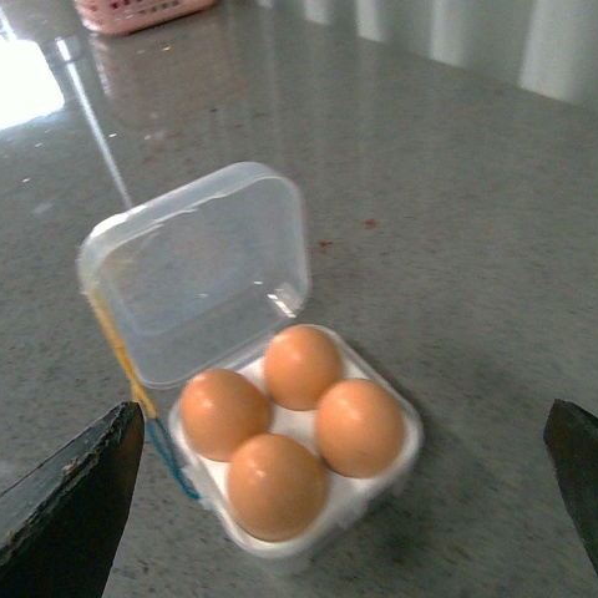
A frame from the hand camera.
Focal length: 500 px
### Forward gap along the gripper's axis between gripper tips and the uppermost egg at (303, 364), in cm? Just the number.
12.1

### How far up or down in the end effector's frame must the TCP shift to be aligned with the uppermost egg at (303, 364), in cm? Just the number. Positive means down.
7.8

